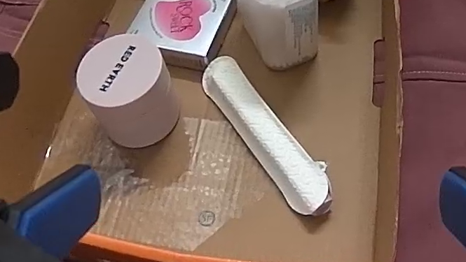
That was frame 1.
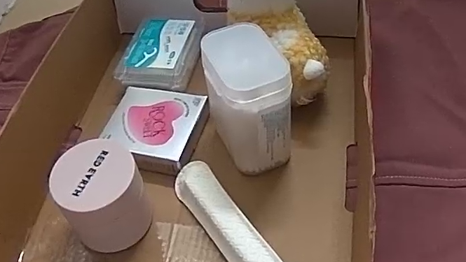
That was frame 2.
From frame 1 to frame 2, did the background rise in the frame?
No

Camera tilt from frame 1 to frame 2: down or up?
Up

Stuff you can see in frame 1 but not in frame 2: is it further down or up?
Down

